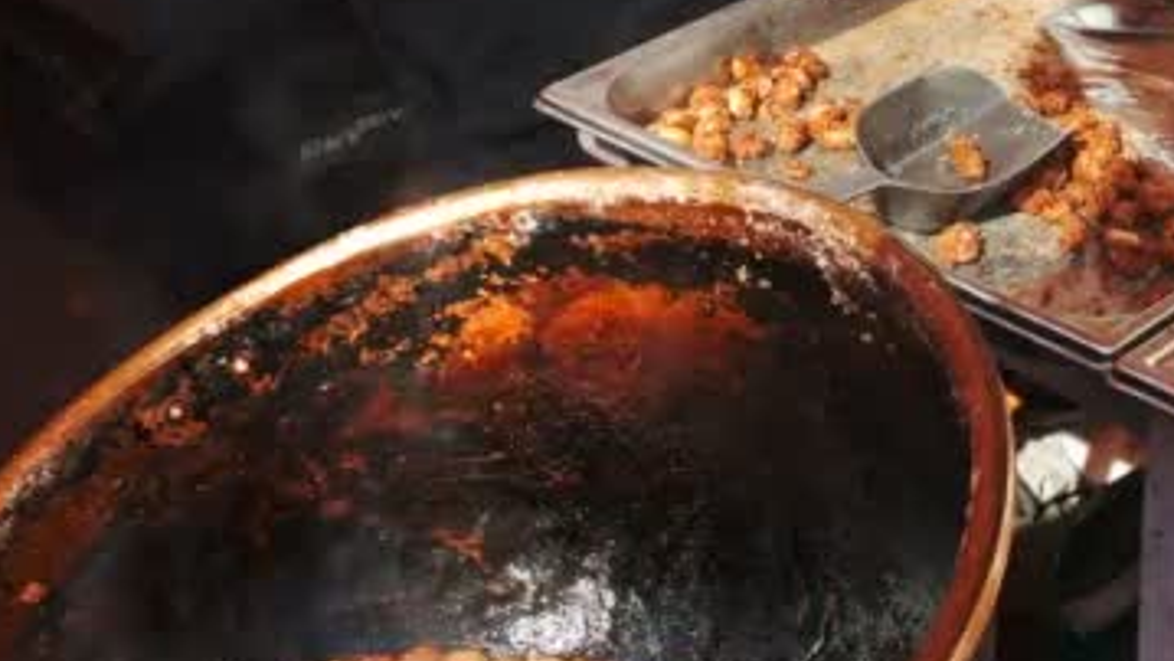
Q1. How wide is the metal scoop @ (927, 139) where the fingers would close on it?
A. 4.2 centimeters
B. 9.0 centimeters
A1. B. 9.0 centimeters

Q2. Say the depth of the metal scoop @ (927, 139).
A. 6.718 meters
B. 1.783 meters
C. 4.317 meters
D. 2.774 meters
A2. B. 1.783 meters

